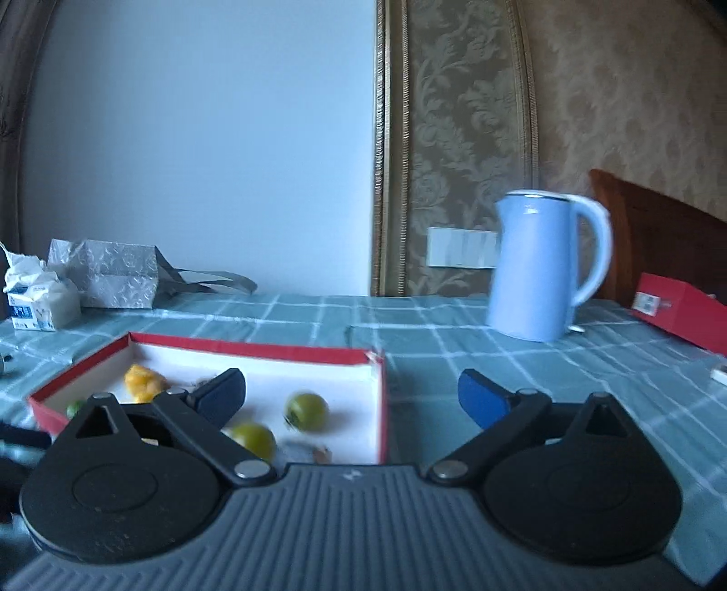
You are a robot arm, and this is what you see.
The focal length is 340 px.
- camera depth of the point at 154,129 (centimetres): 72
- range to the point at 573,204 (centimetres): 43
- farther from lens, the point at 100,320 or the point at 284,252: point at 284,252
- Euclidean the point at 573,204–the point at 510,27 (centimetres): 61
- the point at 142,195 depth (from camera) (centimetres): 76
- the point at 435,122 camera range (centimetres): 69
